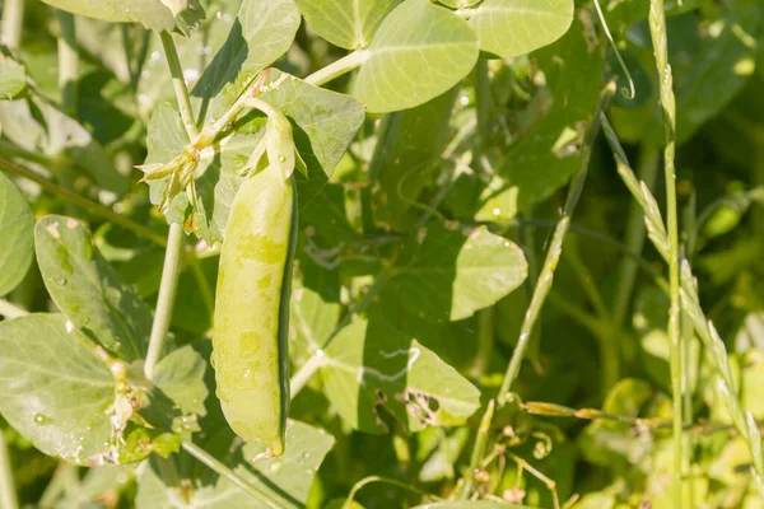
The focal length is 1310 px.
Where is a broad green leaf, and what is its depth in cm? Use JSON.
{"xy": [226, 164], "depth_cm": 35.5}
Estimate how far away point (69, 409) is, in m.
0.379
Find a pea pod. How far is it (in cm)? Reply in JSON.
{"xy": [256, 308], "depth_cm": 31.8}
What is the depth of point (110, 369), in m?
0.386
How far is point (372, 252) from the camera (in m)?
0.451
